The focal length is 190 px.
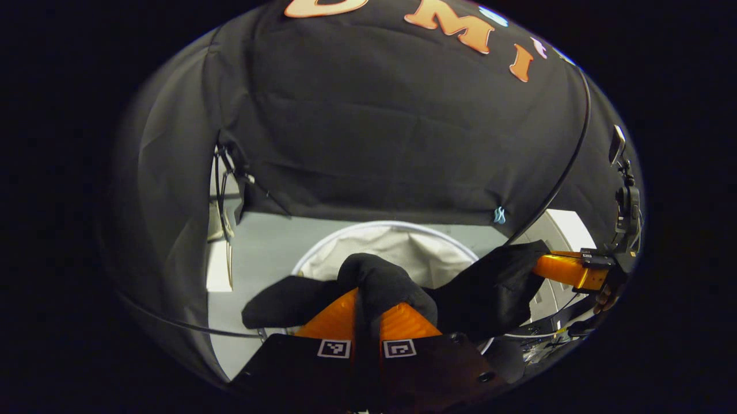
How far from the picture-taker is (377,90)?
50.8 cm

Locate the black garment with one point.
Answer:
(490, 287)

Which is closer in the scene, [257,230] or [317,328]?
[317,328]

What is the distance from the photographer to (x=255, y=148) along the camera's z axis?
611 mm

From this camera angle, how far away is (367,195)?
2.909 ft

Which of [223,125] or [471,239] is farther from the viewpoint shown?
[471,239]

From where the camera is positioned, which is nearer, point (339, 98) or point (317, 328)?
point (317, 328)

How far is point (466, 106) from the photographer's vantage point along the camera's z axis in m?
0.491

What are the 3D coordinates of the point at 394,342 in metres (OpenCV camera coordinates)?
(0.013, 0.075, 0.068)

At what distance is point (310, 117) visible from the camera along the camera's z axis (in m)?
0.564

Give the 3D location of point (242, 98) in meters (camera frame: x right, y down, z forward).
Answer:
(-0.433, -0.438, 0.410)

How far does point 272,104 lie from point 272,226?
23.44 inches

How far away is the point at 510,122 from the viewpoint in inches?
20.18

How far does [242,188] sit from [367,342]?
0.890 m

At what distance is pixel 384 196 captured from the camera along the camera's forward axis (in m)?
0.881

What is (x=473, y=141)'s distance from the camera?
0.610 metres

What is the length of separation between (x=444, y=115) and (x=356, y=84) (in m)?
0.331

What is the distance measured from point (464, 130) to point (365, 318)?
0.741m

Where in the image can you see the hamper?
(322, 253)
